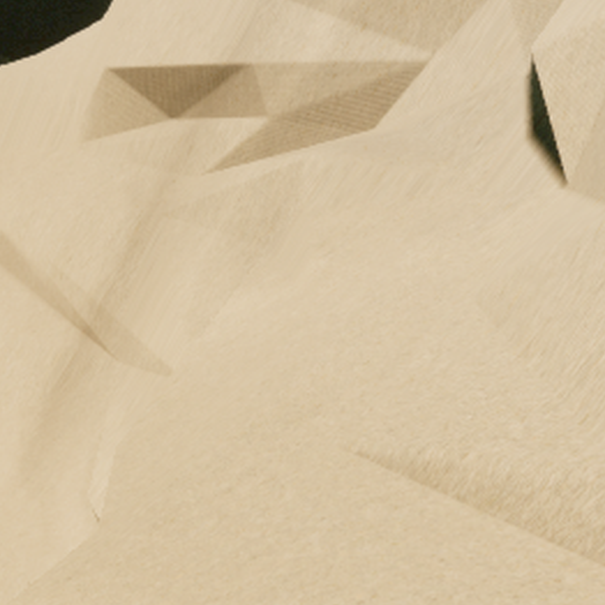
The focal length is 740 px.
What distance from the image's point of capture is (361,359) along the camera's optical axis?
98.6 inches

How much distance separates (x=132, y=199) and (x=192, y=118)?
679 mm

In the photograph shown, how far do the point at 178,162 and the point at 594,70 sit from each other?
289cm

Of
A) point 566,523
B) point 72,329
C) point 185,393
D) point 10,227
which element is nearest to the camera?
point 566,523

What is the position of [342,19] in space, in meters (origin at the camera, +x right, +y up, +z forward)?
(0.18, 1.43, 3.89)

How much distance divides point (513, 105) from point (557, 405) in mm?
1621

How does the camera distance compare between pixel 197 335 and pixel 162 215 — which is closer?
pixel 197 335

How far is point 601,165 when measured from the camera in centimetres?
216

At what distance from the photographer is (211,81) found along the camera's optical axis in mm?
4461

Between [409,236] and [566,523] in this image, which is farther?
[409,236]

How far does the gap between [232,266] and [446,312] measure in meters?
1.78

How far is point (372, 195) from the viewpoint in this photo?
3335 mm

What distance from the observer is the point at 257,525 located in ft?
6.71

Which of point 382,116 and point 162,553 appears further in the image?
point 382,116

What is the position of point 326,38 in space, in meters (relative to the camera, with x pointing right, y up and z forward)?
(0.10, 1.35, 3.93)

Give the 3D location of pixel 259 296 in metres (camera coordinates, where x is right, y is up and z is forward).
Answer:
(-0.22, 0.02, 3.48)

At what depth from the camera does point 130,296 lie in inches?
187

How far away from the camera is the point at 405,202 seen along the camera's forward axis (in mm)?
3185

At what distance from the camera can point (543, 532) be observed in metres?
1.66

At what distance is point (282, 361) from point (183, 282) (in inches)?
65.3

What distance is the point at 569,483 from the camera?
1615 millimetres

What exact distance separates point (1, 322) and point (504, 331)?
4.50m

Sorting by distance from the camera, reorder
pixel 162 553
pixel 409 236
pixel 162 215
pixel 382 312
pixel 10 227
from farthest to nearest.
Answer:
pixel 10 227, pixel 162 215, pixel 409 236, pixel 382 312, pixel 162 553
